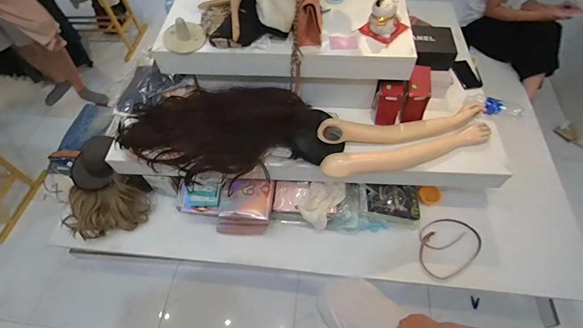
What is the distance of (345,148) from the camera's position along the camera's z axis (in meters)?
1.23

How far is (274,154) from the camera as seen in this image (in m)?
1.19

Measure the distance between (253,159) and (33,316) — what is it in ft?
4.22

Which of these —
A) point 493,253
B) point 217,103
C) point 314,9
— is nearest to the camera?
point 314,9

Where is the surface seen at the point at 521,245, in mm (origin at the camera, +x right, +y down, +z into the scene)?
(891, 314, 1292)

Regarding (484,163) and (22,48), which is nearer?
(484,163)

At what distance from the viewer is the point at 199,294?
1.51m

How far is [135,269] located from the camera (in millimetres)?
1702

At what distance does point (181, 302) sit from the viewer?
4.878 feet

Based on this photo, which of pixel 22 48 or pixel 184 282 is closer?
pixel 184 282

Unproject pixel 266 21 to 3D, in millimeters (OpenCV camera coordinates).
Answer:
(-82, -463, 1087)

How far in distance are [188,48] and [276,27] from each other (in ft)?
0.98

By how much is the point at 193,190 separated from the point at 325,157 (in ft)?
1.67

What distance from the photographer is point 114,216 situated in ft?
4.30

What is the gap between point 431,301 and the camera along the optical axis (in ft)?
4.74

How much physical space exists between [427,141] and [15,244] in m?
1.99

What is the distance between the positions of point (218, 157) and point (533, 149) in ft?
4.24

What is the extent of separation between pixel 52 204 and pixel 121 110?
89.5 centimetres

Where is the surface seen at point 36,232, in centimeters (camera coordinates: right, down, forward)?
(-131.7, 35.1, 172.3)

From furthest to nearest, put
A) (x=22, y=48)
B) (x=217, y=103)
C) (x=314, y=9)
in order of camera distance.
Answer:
(x=22, y=48) → (x=217, y=103) → (x=314, y=9)

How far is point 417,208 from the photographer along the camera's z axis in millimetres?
1354

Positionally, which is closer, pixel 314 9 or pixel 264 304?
pixel 314 9

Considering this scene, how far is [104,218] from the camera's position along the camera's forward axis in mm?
1310
